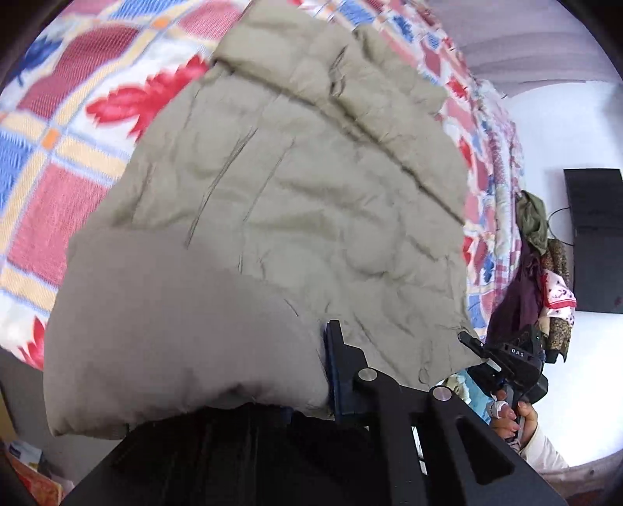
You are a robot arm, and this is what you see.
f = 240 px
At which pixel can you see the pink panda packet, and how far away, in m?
I don't see any pink panda packet in this image.
Would you say the beige quilted jacket at (312, 202) is behind point (394, 224), depth-wise, from the camera's view? Write 1 for yes and 0 for no.
0
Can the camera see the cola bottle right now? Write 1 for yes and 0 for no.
0
